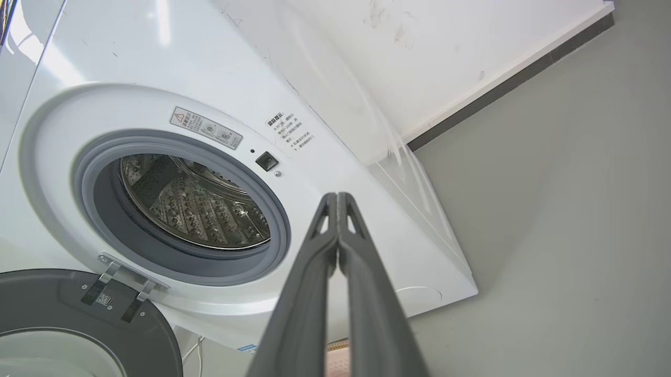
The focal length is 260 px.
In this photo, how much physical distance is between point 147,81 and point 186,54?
5.7 cm

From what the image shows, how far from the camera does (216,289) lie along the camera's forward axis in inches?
21.34

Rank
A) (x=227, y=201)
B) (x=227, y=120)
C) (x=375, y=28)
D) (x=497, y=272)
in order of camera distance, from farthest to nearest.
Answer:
1. (x=227, y=201)
2. (x=375, y=28)
3. (x=497, y=272)
4. (x=227, y=120)

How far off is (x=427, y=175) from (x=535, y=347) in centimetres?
54.2

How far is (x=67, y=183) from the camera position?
37.8cm

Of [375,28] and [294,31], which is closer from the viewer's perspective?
[294,31]

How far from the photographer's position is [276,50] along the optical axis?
0.288 meters

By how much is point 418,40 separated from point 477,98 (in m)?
0.274

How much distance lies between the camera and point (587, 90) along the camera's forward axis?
2.093 ft

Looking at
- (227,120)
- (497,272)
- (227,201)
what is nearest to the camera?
(227,120)

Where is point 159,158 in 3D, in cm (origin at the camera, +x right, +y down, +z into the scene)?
(-47.8, -7.2, 70.5)

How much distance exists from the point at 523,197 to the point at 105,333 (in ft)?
2.912

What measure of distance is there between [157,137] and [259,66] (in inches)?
6.98

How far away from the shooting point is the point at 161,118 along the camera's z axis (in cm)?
31.2

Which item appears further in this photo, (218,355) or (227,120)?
(218,355)

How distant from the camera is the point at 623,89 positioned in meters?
0.568

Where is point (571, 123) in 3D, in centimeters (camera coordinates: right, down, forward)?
(58.1, -15.1, 61.5)

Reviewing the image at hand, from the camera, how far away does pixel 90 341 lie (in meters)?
0.428

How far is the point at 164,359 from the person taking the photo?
49.2 cm

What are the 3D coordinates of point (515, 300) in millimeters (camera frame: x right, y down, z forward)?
(334, 214, 466)

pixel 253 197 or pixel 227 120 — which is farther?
pixel 253 197

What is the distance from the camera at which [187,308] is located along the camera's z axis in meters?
0.560

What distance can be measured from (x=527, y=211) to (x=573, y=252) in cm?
12.7
